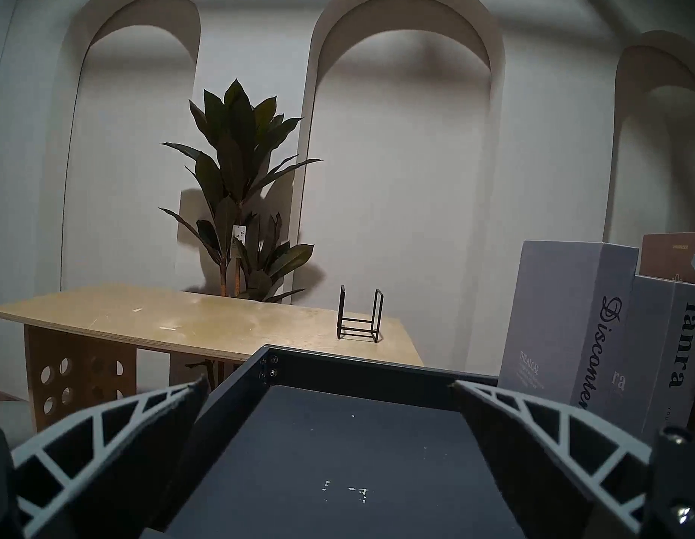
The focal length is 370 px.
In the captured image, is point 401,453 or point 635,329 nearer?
point 635,329

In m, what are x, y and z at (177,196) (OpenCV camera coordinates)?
(-0.813, -0.354, 1.705)

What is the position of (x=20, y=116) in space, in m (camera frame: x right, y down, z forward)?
(-1.638, -0.787, 1.536)

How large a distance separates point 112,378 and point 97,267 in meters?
0.86

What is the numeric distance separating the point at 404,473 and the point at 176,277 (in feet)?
4.81

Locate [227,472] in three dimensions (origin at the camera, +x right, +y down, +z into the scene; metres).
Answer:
(-0.108, 0.182, 0.307)

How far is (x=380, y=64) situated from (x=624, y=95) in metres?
1.17

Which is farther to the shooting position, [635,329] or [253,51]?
[253,51]

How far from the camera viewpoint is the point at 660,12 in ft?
4.37

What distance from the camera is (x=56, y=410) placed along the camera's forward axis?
3.369ft

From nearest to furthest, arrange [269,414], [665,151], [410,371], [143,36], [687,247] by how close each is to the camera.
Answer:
[687,247]
[269,414]
[410,371]
[665,151]
[143,36]

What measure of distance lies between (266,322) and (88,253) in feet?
4.28

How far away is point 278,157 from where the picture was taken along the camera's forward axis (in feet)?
4.90

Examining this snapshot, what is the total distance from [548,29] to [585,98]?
0.33 metres

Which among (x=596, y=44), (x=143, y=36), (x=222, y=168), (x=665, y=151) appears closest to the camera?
(x=222, y=168)

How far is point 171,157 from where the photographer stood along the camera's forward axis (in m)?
1.70

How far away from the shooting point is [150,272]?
1.75 meters

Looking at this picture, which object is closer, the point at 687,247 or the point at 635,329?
the point at 635,329

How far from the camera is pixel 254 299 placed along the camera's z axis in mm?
1428

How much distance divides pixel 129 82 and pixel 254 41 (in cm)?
74.4

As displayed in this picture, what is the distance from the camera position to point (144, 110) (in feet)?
5.55

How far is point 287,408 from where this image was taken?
17.48 inches

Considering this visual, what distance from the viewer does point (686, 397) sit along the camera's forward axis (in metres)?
0.25
